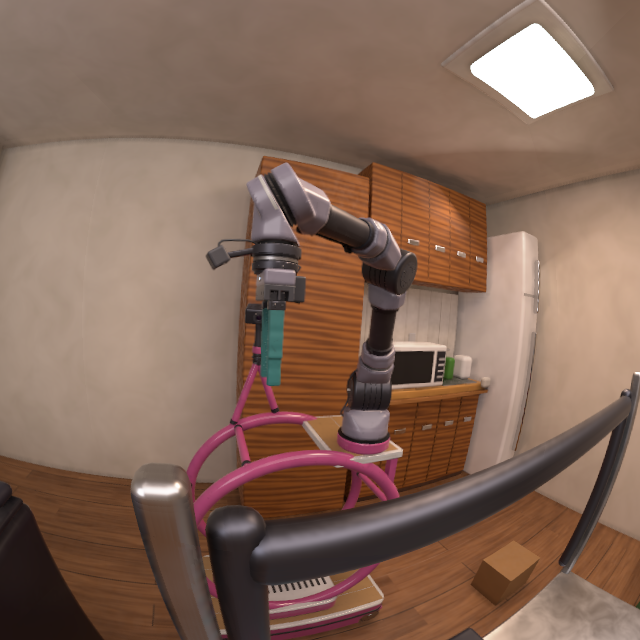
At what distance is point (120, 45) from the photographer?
2.619 feet

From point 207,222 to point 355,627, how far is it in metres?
2.592

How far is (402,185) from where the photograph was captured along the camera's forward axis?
78.98 inches

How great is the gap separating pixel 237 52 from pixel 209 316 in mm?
1677

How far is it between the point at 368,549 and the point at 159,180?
2387 millimetres

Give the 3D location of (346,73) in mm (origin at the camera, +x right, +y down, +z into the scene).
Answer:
(137, -1273, 1197)

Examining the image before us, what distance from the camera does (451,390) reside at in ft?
7.117

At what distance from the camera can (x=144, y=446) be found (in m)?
1.905

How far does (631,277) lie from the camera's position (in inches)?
52.00

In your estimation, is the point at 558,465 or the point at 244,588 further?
the point at 558,465

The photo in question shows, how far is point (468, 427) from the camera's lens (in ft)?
7.668

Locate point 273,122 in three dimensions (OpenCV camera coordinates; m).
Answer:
(-0.312, -1.323, 1.715)

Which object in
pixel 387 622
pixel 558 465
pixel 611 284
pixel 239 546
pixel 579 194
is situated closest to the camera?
pixel 239 546

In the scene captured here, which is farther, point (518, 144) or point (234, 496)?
point (234, 496)

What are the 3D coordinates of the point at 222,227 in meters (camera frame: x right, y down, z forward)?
(-0.701, -0.665, 2.033)

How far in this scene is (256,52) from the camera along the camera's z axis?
104.2cm

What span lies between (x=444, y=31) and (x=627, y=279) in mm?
2004

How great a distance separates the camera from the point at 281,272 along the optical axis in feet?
1.207

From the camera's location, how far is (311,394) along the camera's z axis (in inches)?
70.90

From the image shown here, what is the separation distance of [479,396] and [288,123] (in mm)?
2671

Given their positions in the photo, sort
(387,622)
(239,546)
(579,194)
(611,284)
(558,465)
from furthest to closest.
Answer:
(579,194)
(611,284)
(387,622)
(558,465)
(239,546)

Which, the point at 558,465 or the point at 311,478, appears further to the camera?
the point at 311,478

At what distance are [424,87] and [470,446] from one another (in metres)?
2.819
